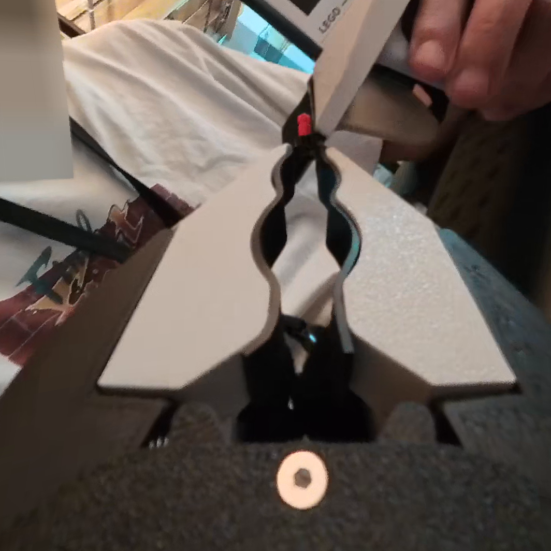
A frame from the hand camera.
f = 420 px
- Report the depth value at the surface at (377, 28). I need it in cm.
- From the lens, the surface at (377, 28) is about 12.3 cm away.
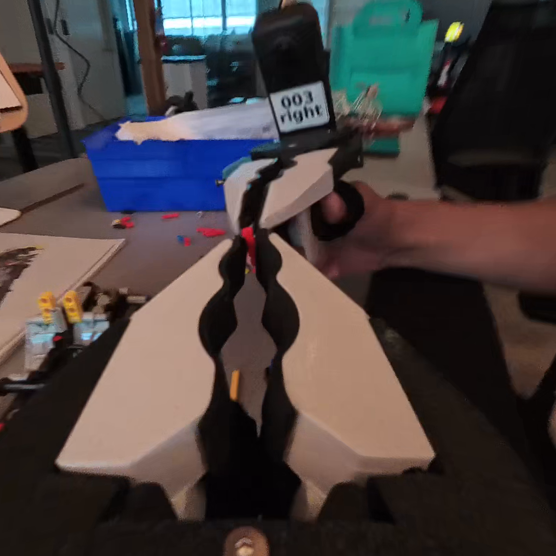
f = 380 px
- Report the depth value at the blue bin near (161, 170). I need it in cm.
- From the lens, the blue bin near (161, 170) is about 51.4 cm away.
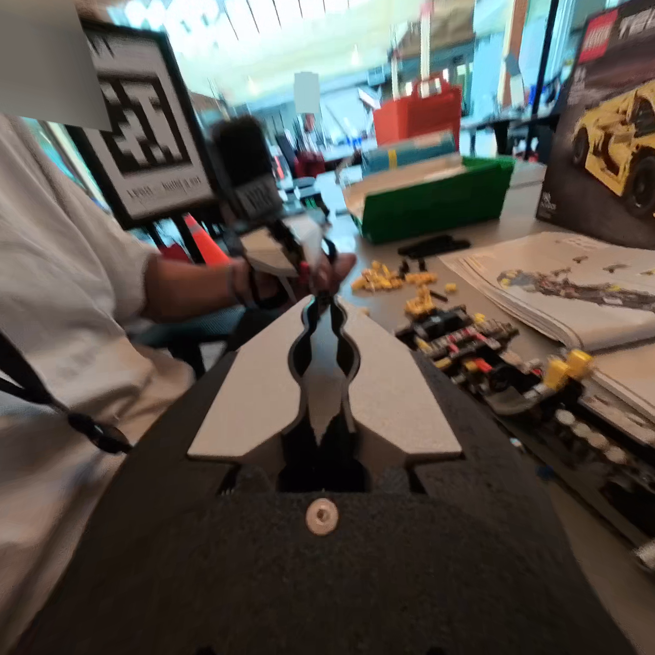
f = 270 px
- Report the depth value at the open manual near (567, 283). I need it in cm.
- From the lens, the open manual near (567, 283) is about 32.0 cm away.
